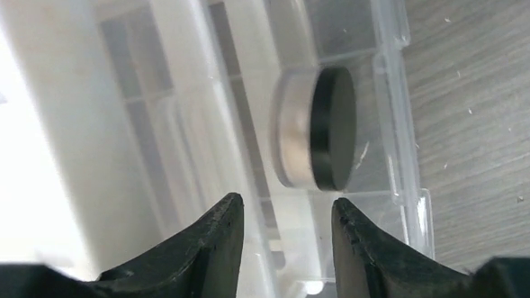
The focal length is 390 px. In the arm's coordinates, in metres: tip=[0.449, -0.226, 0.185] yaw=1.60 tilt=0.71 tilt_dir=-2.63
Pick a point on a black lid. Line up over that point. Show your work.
Black lid: pixel (333, 103)
Where the gripper would land: (327, 162)
Offset right in the image ~ 0.000 m
Offset up in the image ~ 0.029 m
Image right, in the arm's axes = (cos(yaw), sin(yaw)) = (cos(1.60), sin(1.60)) = (-0.029, 1.000)
Image up, in the arm's axes = (-sin(yaw), cos(yaw)) = (-1.000, -0.029)
Move = offset right * image right + offset up * image up = 0.000 * (-0.029, 1.000) + 0.029 * (-1.000, -0.029) = (-0.029, -0.001) m
New position = tip + move = (0.449, -0.226) + (-0.029, -0.001) = (0.420, -0.227) m
Length of the move = sqrt((-0.029)**2 + (-0.001)**2) = 0.029 m
Already lined up (within 0.02 m)? 0.029 >= 0.02, so no
